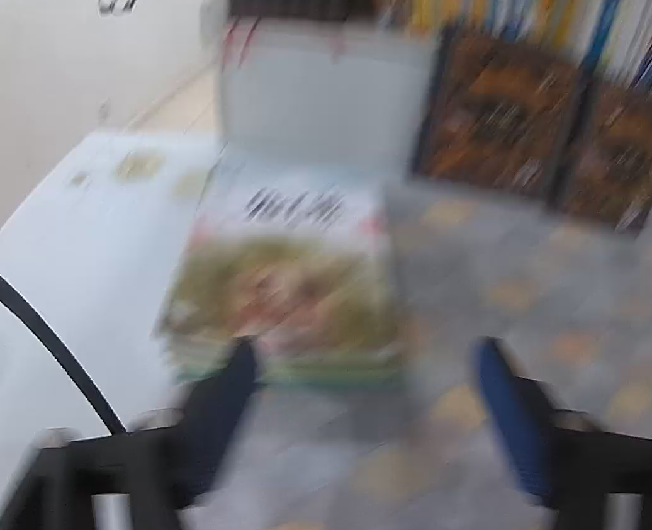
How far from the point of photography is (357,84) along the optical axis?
1.571ft

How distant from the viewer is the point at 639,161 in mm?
426

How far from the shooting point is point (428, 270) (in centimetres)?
40.8

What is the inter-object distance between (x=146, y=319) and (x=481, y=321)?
12.87 inches

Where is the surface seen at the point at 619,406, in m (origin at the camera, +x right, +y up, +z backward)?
(0.291, -0.151, -0.290)

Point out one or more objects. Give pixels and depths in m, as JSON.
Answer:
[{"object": "patterned grey cloth", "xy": [557, 300], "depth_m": 0.386}]

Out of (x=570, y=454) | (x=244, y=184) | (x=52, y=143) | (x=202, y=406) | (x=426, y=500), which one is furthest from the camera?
(x=52, y=143)

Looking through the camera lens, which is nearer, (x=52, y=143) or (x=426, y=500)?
(x=426, y=500)

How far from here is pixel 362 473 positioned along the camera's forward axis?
0.854 feet

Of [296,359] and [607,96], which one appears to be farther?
[607,96]

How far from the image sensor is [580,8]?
361 millimetres

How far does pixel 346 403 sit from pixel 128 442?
246 millimetres

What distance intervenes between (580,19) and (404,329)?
1.586 ft

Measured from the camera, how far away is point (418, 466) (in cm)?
26.4

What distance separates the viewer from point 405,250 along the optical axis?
0.427m

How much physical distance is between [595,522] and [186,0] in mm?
2755

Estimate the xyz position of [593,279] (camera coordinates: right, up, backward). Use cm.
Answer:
(34.5, -2.3, -41.7)

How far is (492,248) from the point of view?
44.0cm
